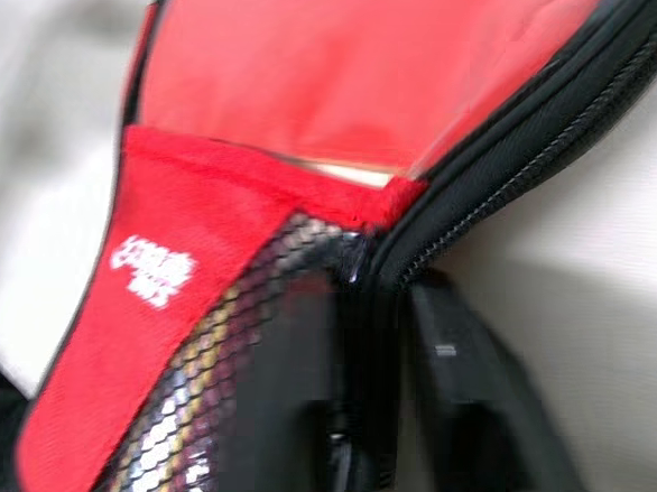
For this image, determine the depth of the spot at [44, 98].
Roughly 24.6 cm
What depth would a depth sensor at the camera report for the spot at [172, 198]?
Roughly 12.3 cm
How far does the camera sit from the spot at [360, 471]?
Roughly 8.5 cm
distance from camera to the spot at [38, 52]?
Roughly 25.8 cm
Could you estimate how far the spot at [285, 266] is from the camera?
Roughly 10.0 cm
